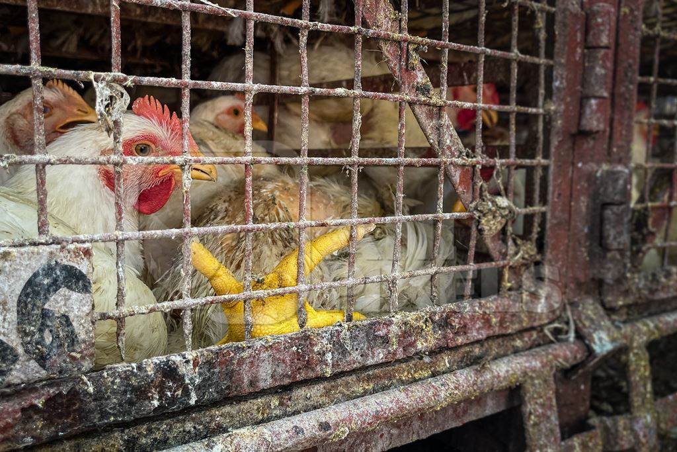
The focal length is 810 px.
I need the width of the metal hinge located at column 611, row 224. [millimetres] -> ~36 millimetres
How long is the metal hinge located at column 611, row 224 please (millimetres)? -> ~111 millimetres
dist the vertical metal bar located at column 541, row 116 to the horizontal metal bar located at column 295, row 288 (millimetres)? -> ~298 millimetres
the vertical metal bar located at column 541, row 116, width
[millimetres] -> ~6 millimetres
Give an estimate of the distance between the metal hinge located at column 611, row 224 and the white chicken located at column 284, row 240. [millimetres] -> ~305 millimetres
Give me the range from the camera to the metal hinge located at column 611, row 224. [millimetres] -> ~760 millimetres
